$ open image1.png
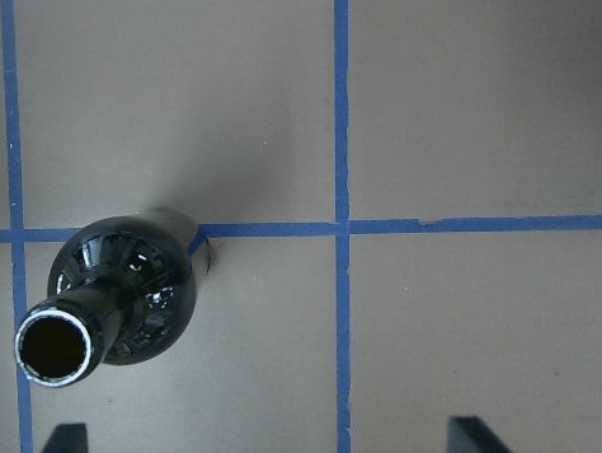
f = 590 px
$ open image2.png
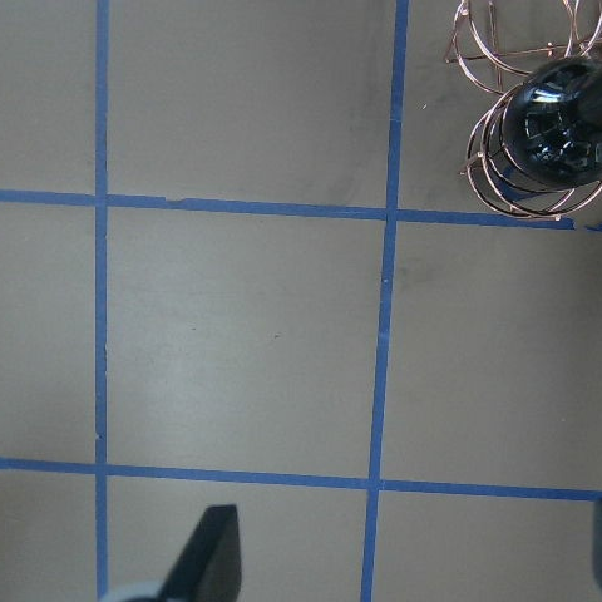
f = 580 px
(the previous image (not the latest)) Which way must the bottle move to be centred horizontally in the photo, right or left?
right
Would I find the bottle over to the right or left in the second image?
right
